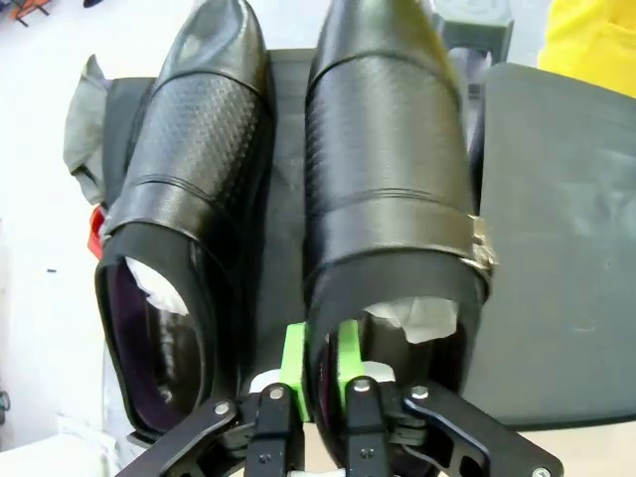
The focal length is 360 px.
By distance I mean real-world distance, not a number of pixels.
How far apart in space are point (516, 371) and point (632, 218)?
0.14m

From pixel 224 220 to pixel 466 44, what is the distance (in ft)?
3.55

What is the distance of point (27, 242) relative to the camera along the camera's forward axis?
147.4 cm

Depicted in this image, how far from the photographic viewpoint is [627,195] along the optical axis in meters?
0.18

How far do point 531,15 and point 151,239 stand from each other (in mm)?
1819

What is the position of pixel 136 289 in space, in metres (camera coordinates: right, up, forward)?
(-0.109, -0.027, 0.194)

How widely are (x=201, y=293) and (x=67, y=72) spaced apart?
236.7cm

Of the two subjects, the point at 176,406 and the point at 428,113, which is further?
the point at 176,406

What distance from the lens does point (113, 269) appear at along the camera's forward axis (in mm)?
172

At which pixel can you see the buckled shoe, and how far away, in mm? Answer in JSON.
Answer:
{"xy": [388, 149], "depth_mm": 125}

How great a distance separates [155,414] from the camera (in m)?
0.17

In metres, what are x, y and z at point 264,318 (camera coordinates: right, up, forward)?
(-0.037, -0.050, 0.237)

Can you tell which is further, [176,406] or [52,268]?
[52,268]

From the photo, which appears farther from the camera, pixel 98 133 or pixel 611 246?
pixel 98 133

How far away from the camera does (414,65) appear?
0.14 metres

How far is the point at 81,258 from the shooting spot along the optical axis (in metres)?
1.39

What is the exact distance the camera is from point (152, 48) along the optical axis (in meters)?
1.53

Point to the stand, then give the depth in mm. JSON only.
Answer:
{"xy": [556, 249], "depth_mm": 200}

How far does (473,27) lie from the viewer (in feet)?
2.77
